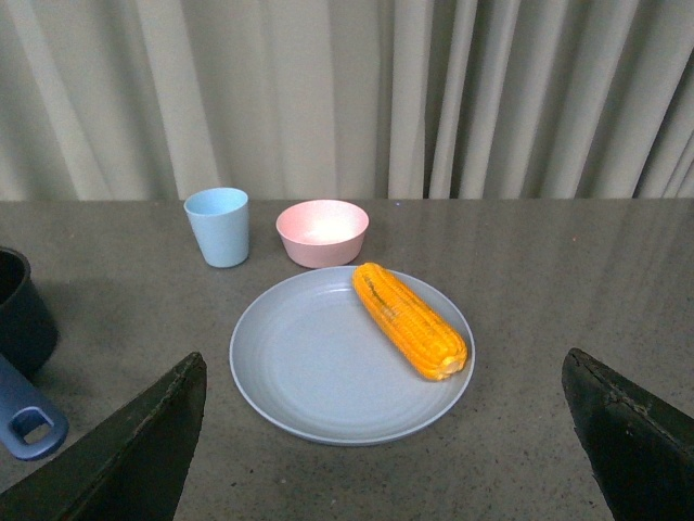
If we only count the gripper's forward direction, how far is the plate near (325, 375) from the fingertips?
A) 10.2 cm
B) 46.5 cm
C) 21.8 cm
C
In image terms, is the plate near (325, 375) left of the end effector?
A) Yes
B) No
A
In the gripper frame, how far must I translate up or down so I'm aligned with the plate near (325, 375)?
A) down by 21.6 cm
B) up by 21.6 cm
A
